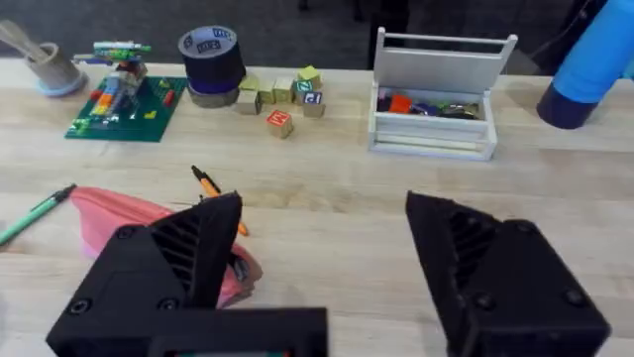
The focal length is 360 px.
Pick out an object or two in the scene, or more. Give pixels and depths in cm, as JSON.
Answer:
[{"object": "bag", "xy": [110, 212], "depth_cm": 39.8}]

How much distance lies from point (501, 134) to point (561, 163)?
0.092 metres

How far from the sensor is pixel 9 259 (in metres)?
0.467

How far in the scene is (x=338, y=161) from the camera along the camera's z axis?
0.550 m

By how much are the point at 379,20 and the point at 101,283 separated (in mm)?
1481

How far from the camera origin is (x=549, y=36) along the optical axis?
216.8cm

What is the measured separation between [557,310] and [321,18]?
2.544 m

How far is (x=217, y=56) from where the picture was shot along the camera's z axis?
0.556 metres

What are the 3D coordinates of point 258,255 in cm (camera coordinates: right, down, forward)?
(-8.1, 10.5, 46.3)

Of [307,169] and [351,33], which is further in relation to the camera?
[351,33]

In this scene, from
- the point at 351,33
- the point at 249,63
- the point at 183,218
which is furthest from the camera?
the point at 351,33

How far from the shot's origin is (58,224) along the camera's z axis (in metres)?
0.497

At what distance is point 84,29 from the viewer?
7.983 feet

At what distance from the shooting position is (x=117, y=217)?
396 mm

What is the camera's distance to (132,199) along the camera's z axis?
408 millimetres

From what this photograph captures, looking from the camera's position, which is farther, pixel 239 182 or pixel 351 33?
pixel 351 33

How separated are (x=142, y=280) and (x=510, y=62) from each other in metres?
2.107

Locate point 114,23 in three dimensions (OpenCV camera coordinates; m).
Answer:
(-1.408, -1.020, 2.463)
